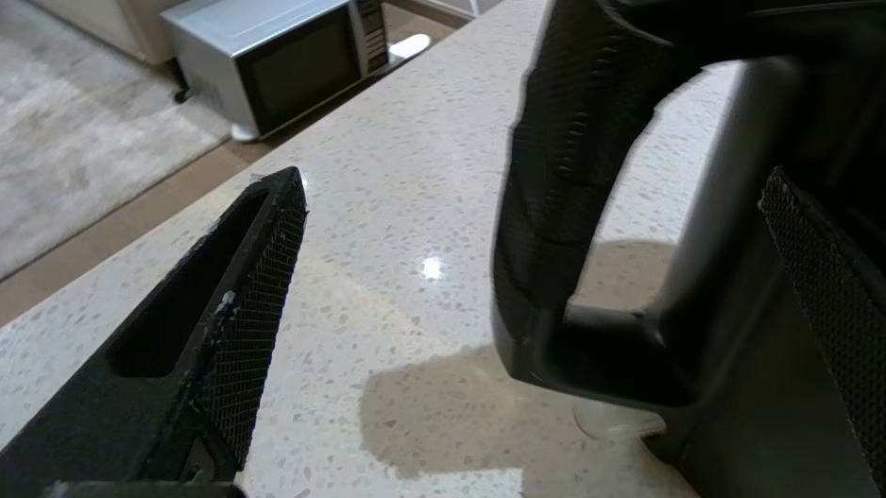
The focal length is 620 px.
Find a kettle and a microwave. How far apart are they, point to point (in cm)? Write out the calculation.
Kettle: at (849, 353), depth ≈ 9.1 cm
Microwave: at (279, 37), depth ≈ 145.1 cm
Gap across the image ≈ 69.4 cm
Depth gap = 145.1 − 9.1 = 136.0 cm
Distance = √(gap across the image² + depth gap²) = √(69.4² + 136.0²) = 152.7 cm
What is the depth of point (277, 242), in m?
0.104
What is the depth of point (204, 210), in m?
0.304
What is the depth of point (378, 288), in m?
0.268
